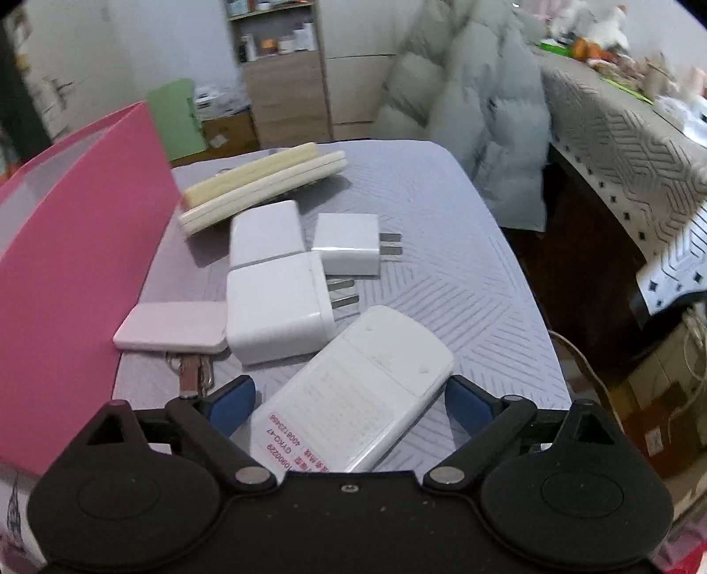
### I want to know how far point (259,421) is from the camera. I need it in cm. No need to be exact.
12 centimetres

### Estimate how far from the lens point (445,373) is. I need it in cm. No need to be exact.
13 centimetres

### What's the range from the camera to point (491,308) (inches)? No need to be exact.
7 inches

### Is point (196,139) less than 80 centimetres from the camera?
nope

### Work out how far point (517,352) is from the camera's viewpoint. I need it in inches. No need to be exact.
7 inches

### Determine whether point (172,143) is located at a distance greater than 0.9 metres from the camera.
yep

